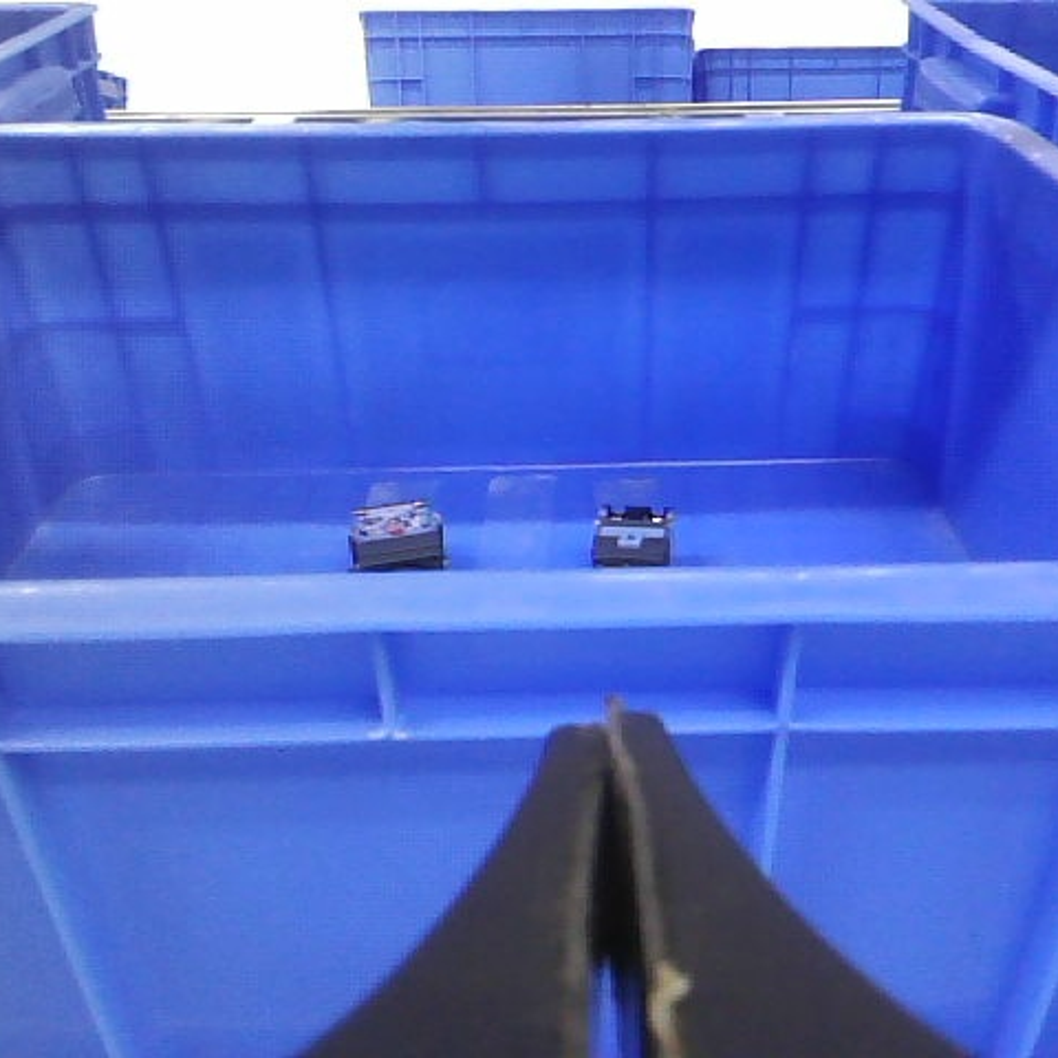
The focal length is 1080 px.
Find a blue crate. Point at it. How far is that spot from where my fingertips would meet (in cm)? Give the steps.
Where the fingertips would meet: pixel (608, 798), depth: about 11.7 cm
Blue crate: pixel (428, 56), depth: about 109.5 cm
Ahead = object depth - fingertip depth = 109.5 - 11.7 = 97.8 cm
Right of the fingertips: about -17.5 cm
Down from the fingertips: about -48.5 cm
Distance = sqrt(ahead^2 + right^2 + down^2) = sqrt(97.8^2 + (-17.5)^2 + (-48.5)^2) = 110.6 cm
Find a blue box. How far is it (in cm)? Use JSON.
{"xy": [732, 76], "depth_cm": 125.8}
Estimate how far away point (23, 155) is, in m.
0.412
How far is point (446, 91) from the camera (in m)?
1.105
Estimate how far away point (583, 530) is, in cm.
44.8
